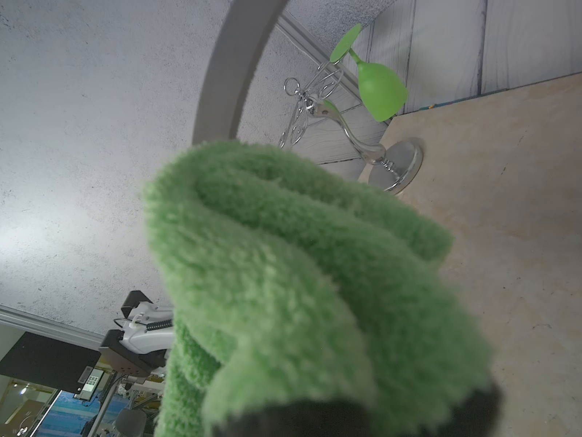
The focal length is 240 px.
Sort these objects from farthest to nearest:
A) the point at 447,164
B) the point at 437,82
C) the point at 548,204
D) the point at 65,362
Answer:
the point at 65,362 > the point at 437,82 > the point at 447,164 > the point at 548,204

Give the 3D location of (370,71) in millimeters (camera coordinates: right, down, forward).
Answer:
(159, -273, 514)

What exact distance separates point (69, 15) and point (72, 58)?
0.259ft

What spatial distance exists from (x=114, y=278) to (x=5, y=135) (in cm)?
38.7

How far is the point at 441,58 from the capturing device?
0.521 m

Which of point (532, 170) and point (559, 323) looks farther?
point (532, 170)

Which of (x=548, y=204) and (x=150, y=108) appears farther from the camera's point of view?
(x=150, y=108)

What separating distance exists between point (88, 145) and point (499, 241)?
0.859 meters

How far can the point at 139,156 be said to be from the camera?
0.631m

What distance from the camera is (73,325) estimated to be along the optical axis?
662mm

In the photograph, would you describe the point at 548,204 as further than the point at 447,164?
No

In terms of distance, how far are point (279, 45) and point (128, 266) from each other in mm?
708

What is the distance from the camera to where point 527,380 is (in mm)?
283

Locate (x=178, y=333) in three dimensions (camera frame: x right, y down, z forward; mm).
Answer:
(-34, 32, 71)

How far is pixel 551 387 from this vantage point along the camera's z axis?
267 millimetres

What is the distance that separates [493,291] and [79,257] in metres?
0.901

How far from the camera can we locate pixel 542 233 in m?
0.338

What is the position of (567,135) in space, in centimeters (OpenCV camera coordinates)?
(38.9, -10.8, 36.9)

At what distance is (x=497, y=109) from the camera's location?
18.92 inches

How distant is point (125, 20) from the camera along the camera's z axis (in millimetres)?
570

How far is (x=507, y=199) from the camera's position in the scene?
1.291 feet

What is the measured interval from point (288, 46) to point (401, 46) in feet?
0.966

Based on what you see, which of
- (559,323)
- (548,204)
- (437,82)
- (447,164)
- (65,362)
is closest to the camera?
(559,323)
